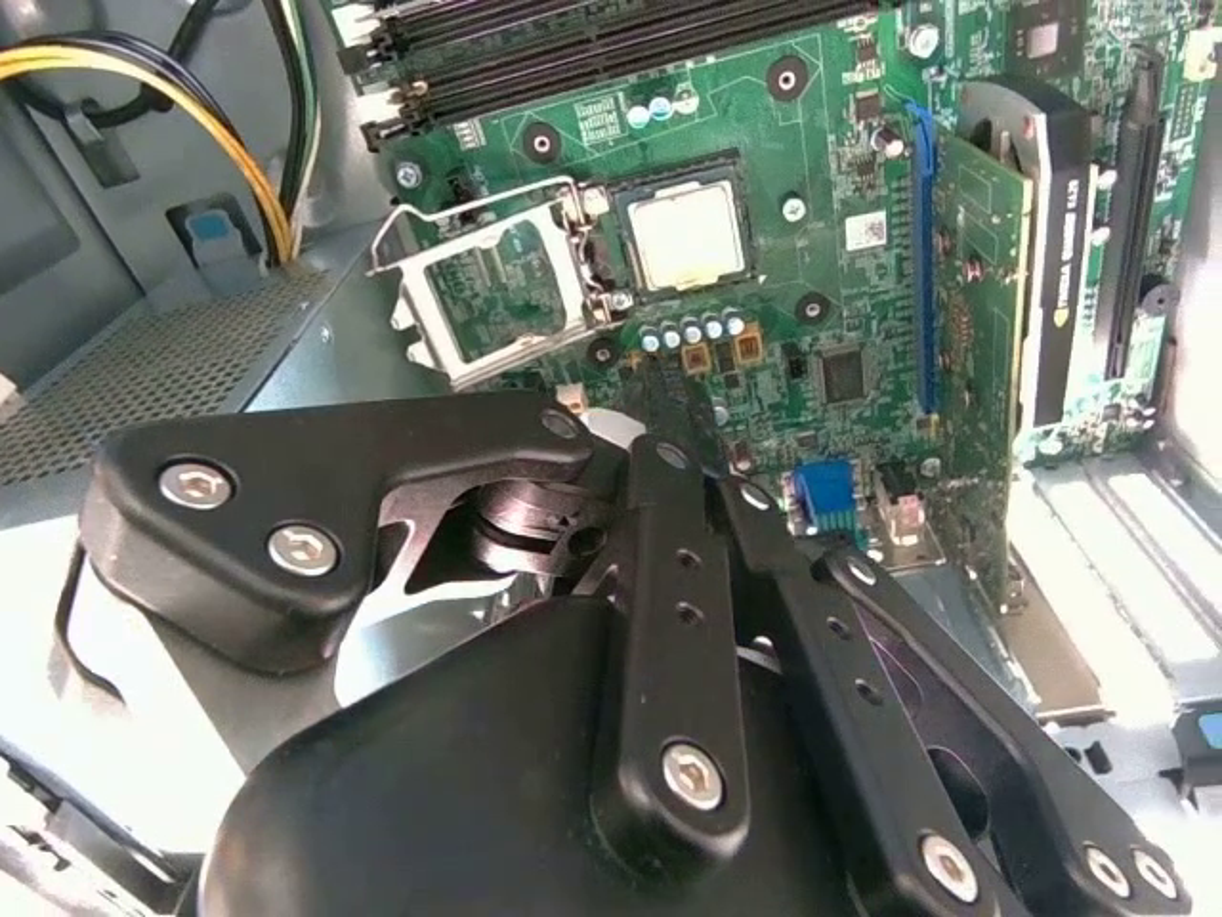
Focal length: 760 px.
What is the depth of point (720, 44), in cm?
21.1
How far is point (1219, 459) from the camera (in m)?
0.258
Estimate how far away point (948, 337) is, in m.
0.239
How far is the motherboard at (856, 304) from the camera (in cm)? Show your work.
Actual size ≈ 25.3 cm
Edges: (398, 304), (1173, 304)
Size in the image = 1173 - 398 = 775 px
Distance = focal length * actual size / size in the image = 760 * 25.3 / 775 = 24.8 cm
